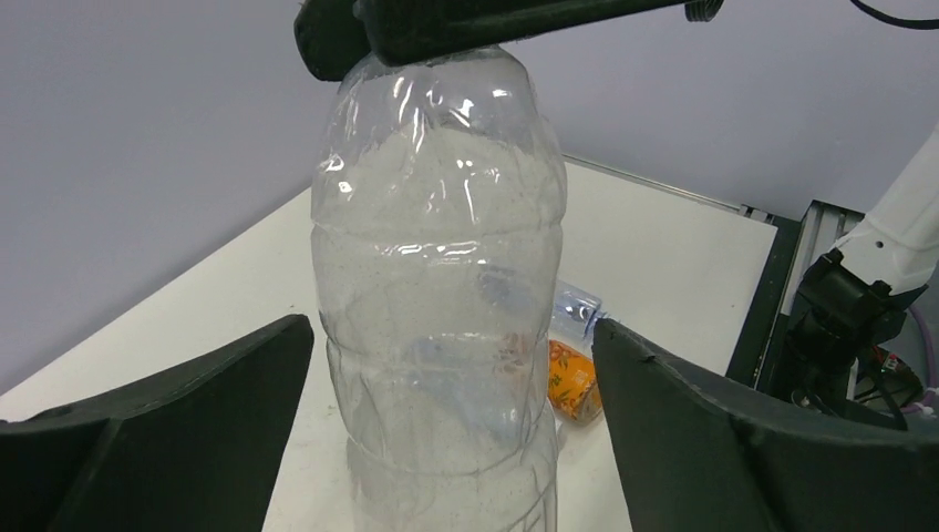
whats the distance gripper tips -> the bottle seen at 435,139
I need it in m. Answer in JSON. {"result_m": 0.067}
